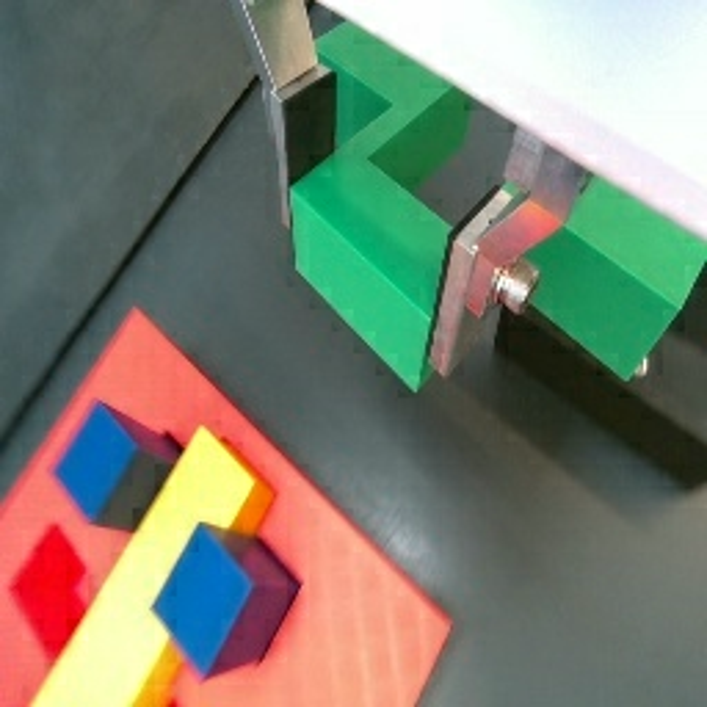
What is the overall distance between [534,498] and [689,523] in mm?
77

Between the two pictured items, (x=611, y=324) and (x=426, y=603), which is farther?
(x=426, y=603)

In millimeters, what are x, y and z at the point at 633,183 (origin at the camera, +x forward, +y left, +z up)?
(61, -41, 19)

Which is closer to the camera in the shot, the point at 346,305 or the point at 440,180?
the point at 346,305

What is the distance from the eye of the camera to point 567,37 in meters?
0.061

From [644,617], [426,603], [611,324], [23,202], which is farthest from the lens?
[23,202]

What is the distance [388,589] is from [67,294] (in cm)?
30.0

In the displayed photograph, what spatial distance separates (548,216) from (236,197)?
0.297 meters

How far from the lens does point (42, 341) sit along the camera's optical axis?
0.334 meters

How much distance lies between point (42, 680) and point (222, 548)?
14.0 centimetres

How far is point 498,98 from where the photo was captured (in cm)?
7.1

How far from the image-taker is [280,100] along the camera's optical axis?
0.144m

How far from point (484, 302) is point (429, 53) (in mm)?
53

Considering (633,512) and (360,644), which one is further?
(633,512)

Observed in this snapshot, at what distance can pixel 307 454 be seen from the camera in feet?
0.923

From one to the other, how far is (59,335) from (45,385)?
0.107 feet

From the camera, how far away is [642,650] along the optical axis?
0.711ft

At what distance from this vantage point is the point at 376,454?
0.895 ft

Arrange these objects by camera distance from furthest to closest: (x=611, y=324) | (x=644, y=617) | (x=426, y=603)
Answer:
(x=644, y=617)
(x=426, y=603)
(x=611, y=324)

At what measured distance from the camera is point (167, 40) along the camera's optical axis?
34.9 centimetres

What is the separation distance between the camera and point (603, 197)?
0.163 metres

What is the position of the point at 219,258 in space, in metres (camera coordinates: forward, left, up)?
(0.343, 0.100, 0.059)

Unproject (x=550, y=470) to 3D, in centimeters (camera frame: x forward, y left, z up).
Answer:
(25.0, -11.9, -5.0)
